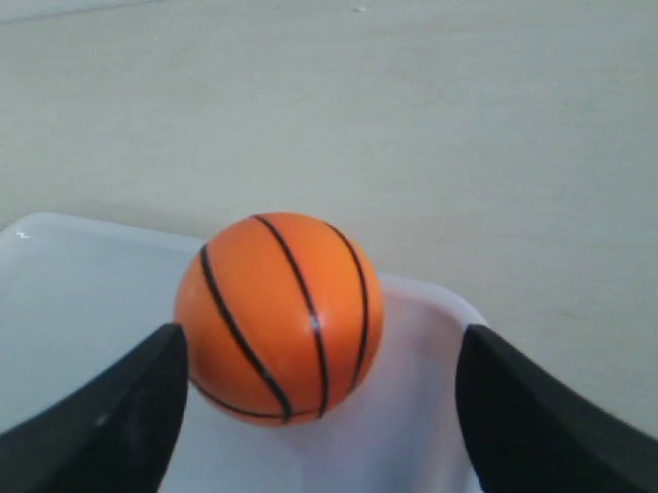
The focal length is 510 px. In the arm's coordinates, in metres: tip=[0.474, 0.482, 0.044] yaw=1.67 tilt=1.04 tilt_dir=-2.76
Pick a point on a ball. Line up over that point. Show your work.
Ball: pixel (280, 308)
Spot straight below the gripper: (325, 360)
Gap right in the picture ≈ -0.001 m
Gap up in the picture ≈ 0.003 m
Picture right, in the arm's axes = (cos(yaw), sin(yaw)) = (cos(1.67), sin(1.67)) = (-0.099, 0.995)
Picture up, in the arm's axes = (-sin(yaw), cos(yaw)) = (-0.995, -0.099)
Move = gap right × picture right + gap up × picture up = -0.001 × (-0.099, 0.995) + 0.003 × (-0.995, -0.099) = (-0.003, -0.001) m
Goal = tip + move = (0.474, 0.482) + (-0.003, -0.001) = (0.471, 0.481) m
Distance to move = √((-0.003)² + (-0.001)²) = 0.003 m
Lined up already (within 0.02 m)? 0.003 < 0.02, so yes
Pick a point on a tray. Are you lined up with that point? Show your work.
Tray: pixel (87, 287)
Spot straight below the gripper: (325, 360)
Gap right in the picture ≈ -0.135 m
Gap up in the picture ≈ 0.068 m
Picture right, in the arm's axes = (cos(yaw), sin(yaw)) = (cos(1.67), sin(1.67)) = (-0.099, 0.995)
Picture up, in the arm's axes = (-sin(yaw), cos(yaw)) = (-0.995, -0.099)
Move = gap right × picture right + gap up × picture up = -0.135 × (-0.099, 0.995) + 0.068 × (-0.995, -0.099) = (-0.054, -0.141) m
Goal = tip + move = (0.474, 0.482) + (-0.054, -0.141) = (0.420, 0.341) m
Distance to move = √((-0.054)² + (-0.141)²) = 0.151 m
Lined up (within 0.02 m)? 0.151 ≥ 0.02, so no
